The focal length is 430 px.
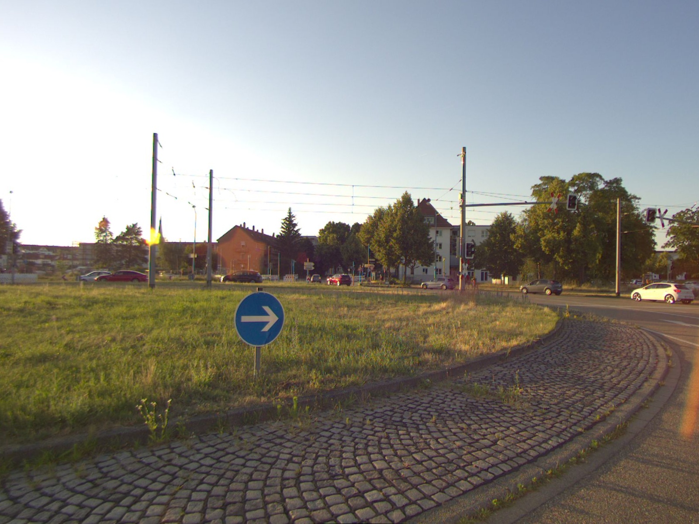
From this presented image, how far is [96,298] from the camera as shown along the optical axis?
12.3 m

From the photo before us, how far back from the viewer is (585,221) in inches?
1715

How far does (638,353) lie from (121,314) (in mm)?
10224

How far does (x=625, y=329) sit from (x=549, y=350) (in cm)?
505

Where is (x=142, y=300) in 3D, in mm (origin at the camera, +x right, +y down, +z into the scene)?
(-5861, 1050, 12403)

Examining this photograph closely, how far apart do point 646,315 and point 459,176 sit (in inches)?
505

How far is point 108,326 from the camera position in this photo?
7782mm

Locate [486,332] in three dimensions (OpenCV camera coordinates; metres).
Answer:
(2.72, 1.35, 8.48)

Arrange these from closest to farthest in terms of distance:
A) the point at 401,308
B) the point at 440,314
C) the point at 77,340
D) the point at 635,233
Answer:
1. the point at 77,340
2. the point at 440,314
3. the point at 401,308
4. the point at 635,233

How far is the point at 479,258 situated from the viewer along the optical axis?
52342mm

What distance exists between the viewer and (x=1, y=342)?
5.86m

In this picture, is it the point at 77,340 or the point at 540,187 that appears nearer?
the point at 77,340

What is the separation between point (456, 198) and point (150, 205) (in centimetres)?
1764

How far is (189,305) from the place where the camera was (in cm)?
1108

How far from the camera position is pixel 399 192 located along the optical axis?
58.3 metres

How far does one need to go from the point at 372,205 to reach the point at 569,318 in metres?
58.1

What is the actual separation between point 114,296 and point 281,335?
8439 millimetres

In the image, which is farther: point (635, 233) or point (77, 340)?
point (635, 233)

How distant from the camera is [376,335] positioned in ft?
25.3

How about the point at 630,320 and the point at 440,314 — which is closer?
the point at 440,314

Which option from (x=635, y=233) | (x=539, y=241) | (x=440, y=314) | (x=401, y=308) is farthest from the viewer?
(x=635, y=233)

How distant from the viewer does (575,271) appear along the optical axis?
61653 mm

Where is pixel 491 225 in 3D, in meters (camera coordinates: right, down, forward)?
(19.76, -4.80, 58.99)
